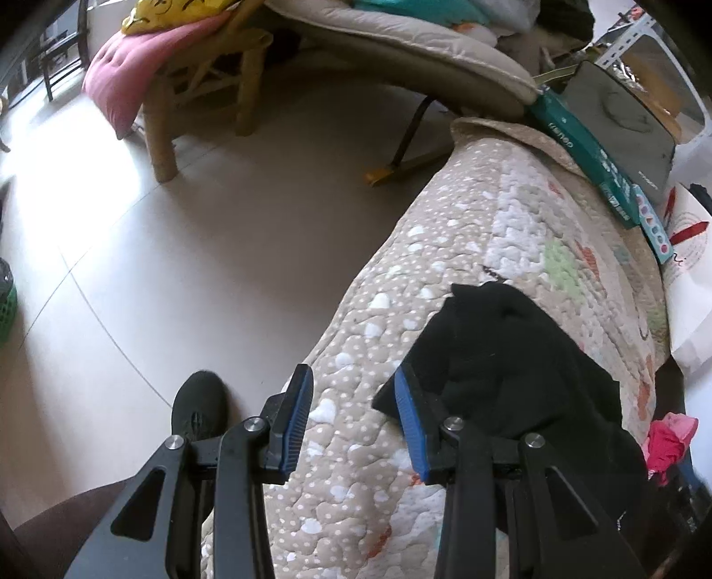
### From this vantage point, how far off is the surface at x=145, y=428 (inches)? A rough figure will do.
14 in

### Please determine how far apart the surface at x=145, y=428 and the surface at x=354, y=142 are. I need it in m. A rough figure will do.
0.85 m

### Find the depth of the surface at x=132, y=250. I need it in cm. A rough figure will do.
43 cm

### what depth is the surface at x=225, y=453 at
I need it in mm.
60 mm

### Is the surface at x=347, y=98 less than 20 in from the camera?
no

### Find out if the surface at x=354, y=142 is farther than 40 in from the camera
no

